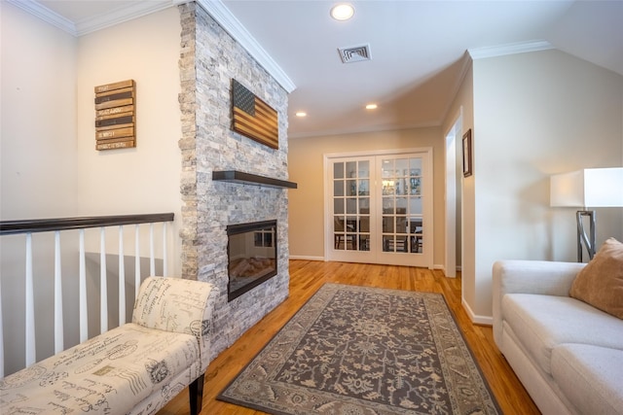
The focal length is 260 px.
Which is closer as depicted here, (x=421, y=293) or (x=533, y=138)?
(x=533, y=138)

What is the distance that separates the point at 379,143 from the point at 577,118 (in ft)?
8.98

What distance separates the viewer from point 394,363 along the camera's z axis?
1.76 metres

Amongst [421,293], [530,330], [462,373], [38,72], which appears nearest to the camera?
[530,330]

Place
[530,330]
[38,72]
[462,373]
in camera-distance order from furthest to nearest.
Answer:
[38,72]
[462,373]
[530,330]

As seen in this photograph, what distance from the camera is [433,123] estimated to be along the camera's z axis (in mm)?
4344

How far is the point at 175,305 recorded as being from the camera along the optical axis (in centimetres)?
138

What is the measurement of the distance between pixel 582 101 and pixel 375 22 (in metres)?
1.86

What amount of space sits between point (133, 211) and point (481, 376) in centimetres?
265

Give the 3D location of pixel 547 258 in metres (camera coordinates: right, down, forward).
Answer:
(2.02, 0.43, 2.21)

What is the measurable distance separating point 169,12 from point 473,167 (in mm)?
2785

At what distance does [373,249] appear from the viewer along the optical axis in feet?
15.5

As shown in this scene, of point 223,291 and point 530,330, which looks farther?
point 223,291

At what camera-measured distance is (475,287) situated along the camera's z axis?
2371 mm

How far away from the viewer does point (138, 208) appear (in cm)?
196

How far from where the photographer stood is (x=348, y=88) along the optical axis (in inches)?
123

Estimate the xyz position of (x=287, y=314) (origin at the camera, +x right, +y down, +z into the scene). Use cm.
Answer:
(-24, 108, 261)

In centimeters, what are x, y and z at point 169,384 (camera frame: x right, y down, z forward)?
(-64, 81, 117)

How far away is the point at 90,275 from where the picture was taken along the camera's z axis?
87.3 inches

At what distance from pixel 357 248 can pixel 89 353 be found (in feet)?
13.6

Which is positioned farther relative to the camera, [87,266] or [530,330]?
[87,266]

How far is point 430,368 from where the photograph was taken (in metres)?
1.71

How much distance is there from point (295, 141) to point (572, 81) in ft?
12.9
